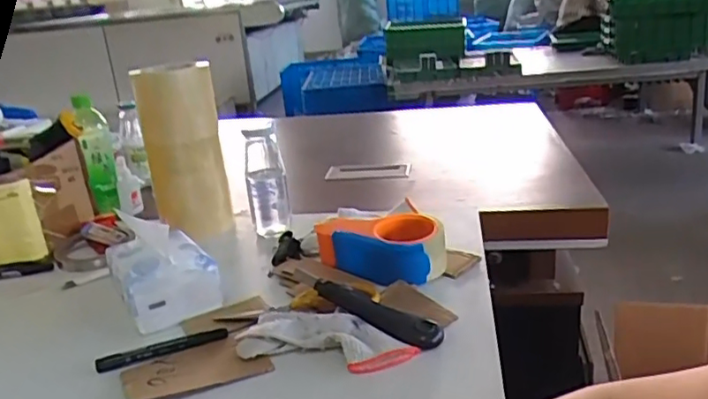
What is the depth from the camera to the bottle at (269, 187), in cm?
91.3
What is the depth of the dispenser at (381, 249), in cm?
76.5
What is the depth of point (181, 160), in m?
0.905
